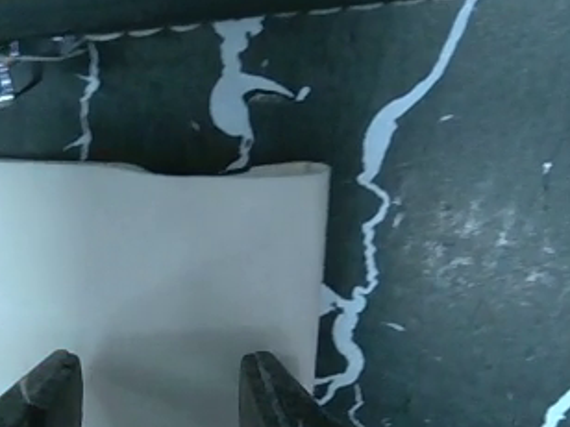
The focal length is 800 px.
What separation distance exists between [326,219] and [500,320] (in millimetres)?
37

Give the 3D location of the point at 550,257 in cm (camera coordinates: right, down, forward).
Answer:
(4.5, 0.8, 14.4)

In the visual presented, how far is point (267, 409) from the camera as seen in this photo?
0.110 meters

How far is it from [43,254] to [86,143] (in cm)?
2.3

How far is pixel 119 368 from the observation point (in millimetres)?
153

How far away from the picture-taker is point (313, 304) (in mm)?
146

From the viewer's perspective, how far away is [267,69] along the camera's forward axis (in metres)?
0.135

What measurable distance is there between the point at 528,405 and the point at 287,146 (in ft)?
0.220

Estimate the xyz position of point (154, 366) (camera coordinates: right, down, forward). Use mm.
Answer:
(-25, 30, 152)

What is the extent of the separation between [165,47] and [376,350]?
0.219 feet

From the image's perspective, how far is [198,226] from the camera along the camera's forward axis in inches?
5.61

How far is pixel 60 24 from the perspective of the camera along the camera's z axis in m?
0.085

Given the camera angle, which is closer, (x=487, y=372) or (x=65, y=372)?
(x=65, y=372)

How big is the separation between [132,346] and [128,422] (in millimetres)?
17

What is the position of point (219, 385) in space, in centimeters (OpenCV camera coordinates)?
(-1.3, 3.3, 15.3)

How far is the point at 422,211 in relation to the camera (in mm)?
142

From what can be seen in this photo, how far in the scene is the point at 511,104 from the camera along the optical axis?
0.135m

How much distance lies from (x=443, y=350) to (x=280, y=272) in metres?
0.034

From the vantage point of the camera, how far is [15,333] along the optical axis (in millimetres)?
152
